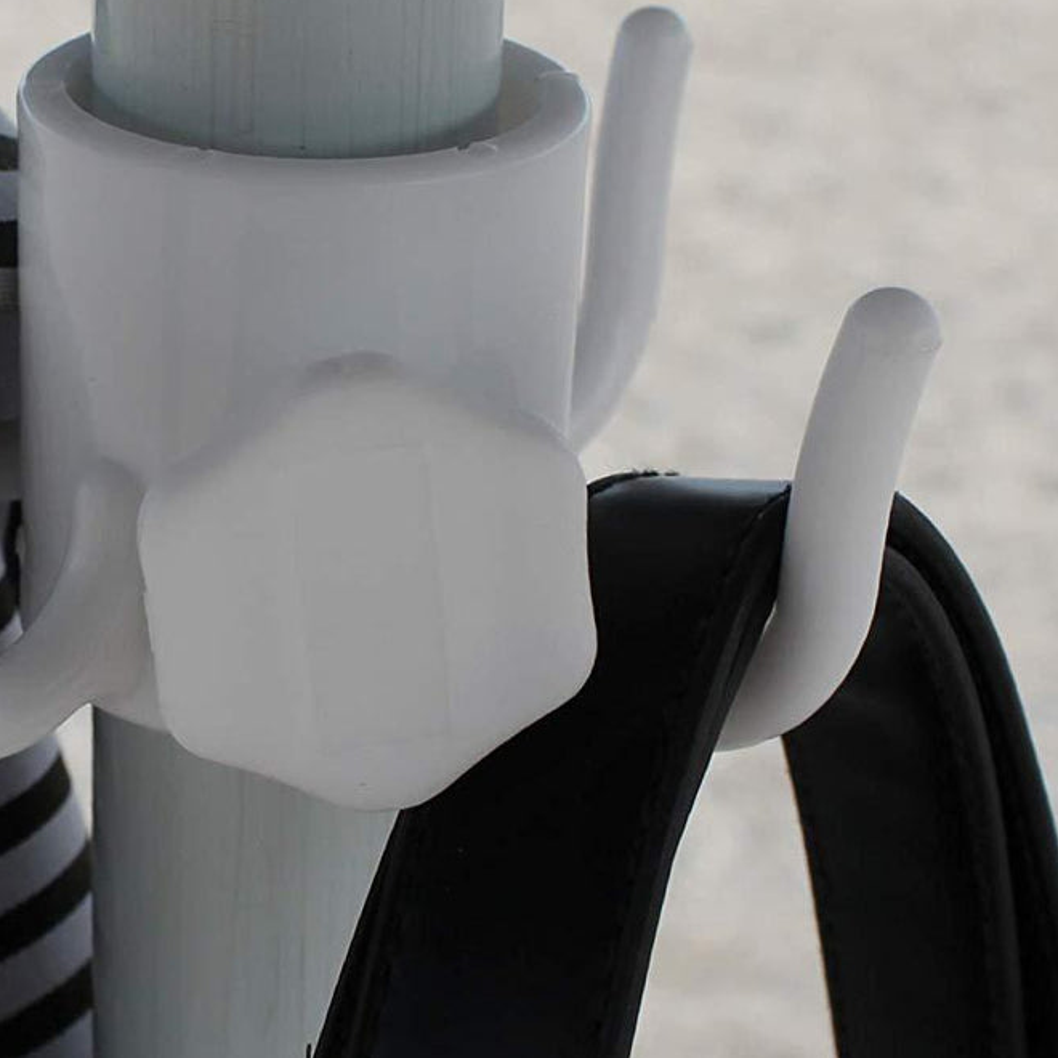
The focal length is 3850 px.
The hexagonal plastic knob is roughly 4.0 centimetres across.
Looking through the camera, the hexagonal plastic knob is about 33.9 centimetres away.
